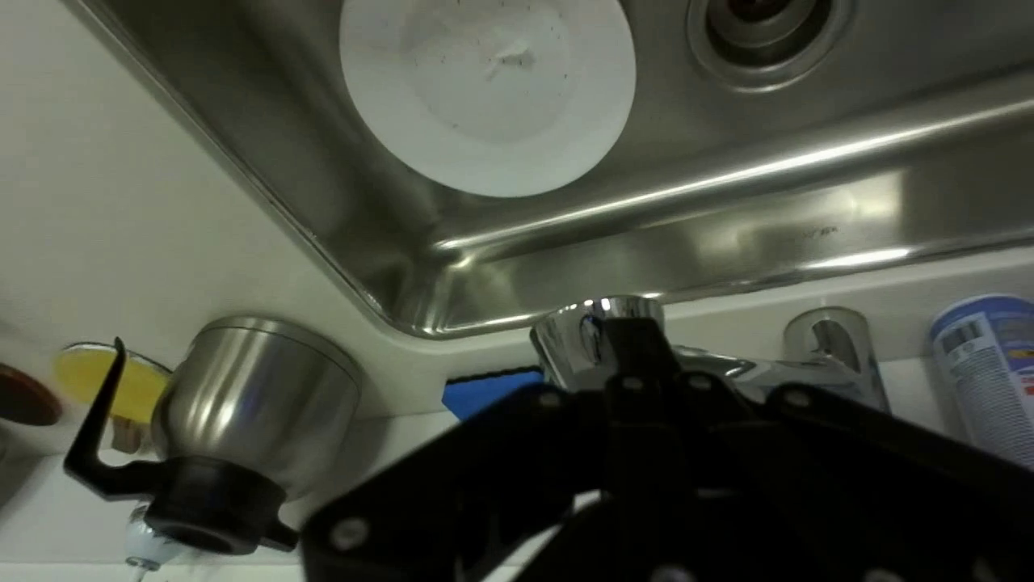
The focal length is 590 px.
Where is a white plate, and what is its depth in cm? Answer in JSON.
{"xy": [492, 81], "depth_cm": 47.9}
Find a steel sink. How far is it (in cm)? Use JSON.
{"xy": [279, 200], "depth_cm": 45.5}
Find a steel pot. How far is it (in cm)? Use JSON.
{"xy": [252, 397], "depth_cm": 51.0}
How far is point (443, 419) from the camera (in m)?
0.62
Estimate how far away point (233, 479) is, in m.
0.48
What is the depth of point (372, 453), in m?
0.63
